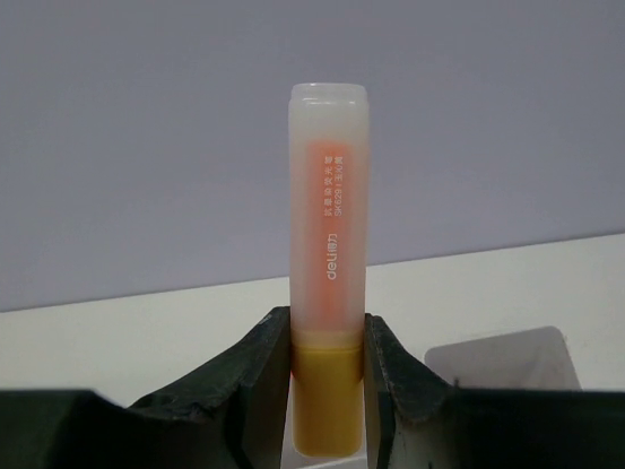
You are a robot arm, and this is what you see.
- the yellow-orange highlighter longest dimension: 0.108 meters
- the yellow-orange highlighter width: 0.021 meters
